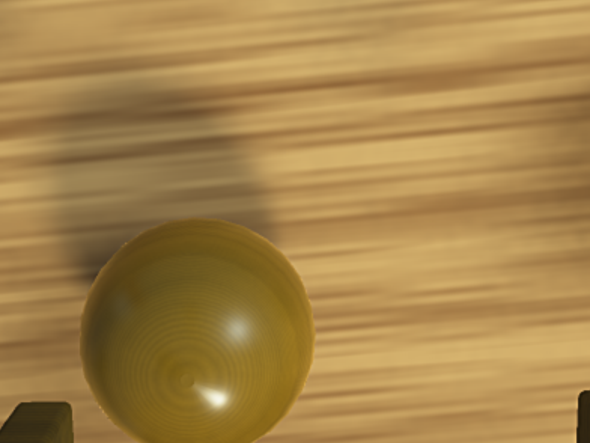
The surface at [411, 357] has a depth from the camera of 21.5 centimeters.
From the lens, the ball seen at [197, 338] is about 15.3 centimeters away.
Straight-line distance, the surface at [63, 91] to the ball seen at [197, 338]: 8.5 centimeters.
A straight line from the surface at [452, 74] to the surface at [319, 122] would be 3.8 centimeters long.
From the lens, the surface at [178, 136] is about 20.0 centimeters away.
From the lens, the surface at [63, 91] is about 19.6 centimeters away.
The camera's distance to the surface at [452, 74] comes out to 20.0 centimeters.
